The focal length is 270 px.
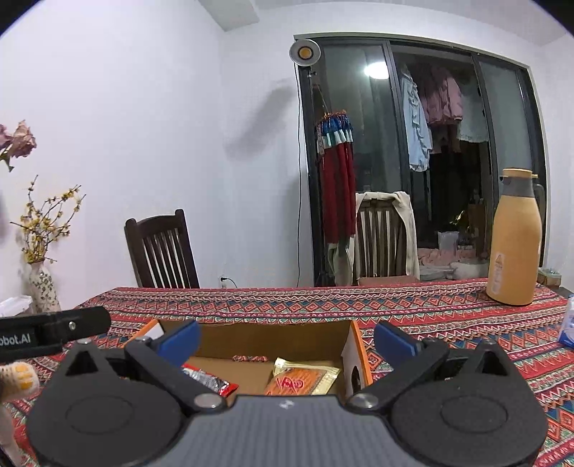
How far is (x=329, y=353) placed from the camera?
1.268ft

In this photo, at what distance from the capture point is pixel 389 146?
1.837 m

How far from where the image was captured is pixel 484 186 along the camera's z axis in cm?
289.8

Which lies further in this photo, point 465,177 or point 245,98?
point 465,177

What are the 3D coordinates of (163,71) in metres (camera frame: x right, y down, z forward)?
(-0.633, -0.957, 0.997)

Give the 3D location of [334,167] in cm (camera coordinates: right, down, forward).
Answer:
(26.4, -52.1, 144.5)

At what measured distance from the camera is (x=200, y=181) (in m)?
1.483

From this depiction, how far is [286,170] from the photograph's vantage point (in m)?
1.868

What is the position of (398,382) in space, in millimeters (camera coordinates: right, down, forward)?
(30, 34, 63)

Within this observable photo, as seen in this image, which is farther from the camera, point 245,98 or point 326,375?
point 245,98

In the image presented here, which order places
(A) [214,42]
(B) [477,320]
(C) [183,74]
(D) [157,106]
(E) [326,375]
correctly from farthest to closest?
1. (A) [214,42]
2. (C) [183,74]
3. (D) [157,106]
4. (B) [477,320]
5. (E) [326,375]

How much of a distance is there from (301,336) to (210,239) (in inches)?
53.48

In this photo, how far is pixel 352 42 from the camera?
1.591 m

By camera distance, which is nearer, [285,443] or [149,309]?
[285,443]

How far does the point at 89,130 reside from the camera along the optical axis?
0.639 metres

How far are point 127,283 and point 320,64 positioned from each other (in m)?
2.082

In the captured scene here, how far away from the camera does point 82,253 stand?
66.5 cm

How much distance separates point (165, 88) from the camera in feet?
3.431

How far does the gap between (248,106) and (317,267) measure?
4.402 feet

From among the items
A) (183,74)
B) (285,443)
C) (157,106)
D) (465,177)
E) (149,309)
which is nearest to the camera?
(285,443)

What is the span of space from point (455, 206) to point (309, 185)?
102.94 inches

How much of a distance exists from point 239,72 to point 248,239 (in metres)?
1.362

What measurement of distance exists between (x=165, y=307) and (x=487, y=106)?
2.686 metres
